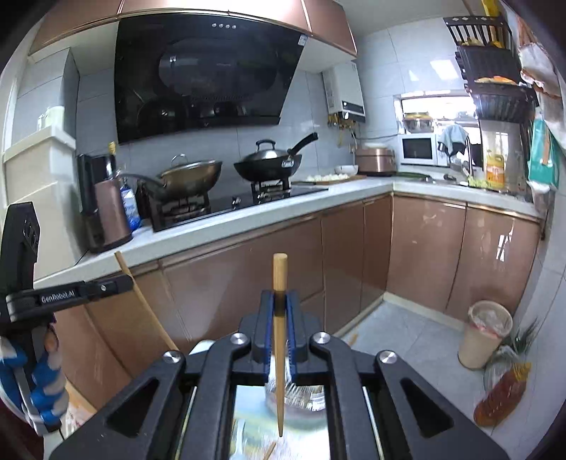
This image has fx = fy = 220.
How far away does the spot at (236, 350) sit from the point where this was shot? ~0.072 m.
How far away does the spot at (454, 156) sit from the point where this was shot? ~1.015 m.
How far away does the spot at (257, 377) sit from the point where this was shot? ~0.066 m.
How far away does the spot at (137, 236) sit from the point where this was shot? ~0.529 m.
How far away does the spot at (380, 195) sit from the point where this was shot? ~1.014 m.
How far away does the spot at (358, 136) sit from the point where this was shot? ~1.652 m.
